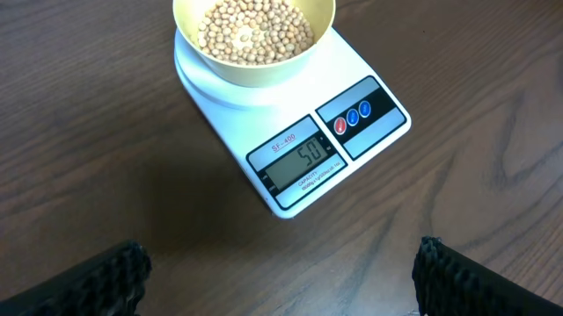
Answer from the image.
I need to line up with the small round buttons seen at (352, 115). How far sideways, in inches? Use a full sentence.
The lateral move that lines the hand up with the small round buttons seen at (352, 115) is 2.4 in right.
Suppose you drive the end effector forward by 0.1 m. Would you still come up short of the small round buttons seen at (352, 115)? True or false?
True
